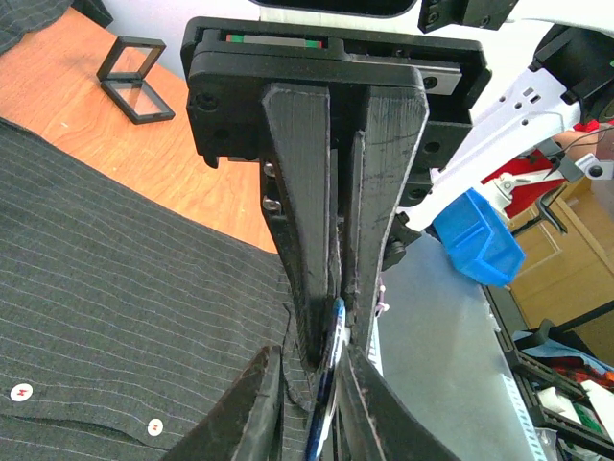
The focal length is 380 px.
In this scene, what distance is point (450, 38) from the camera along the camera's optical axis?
123mm

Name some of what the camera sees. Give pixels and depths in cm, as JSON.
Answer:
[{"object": "small black open box", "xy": [134, 82], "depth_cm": 51.2}, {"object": "blue bin", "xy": [475, 240], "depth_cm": 81.2}]

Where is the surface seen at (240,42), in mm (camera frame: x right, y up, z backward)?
(-19, 57, -113)

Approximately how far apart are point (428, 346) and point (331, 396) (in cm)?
55.9

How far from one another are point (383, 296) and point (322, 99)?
50.4cm

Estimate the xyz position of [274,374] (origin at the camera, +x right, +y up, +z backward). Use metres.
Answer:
(-0.006, -0.029, -0.077)

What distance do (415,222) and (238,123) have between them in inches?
13.17

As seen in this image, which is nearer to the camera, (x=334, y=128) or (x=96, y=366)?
(x=334, y=128)

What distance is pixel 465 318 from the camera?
0.739 m

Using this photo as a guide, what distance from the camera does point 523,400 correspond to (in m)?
0.674

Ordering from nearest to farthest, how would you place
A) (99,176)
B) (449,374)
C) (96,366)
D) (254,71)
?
(254,71), (96,366), (99,176), (449,374)

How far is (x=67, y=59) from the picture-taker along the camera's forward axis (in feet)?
1.526

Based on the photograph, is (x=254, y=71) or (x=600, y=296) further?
(x=600, y=296)

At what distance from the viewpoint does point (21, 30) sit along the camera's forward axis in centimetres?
43.6

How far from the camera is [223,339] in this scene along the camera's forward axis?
14.09 inches

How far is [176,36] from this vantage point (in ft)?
1.973

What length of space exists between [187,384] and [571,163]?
0.827m

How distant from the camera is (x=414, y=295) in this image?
0.664 m
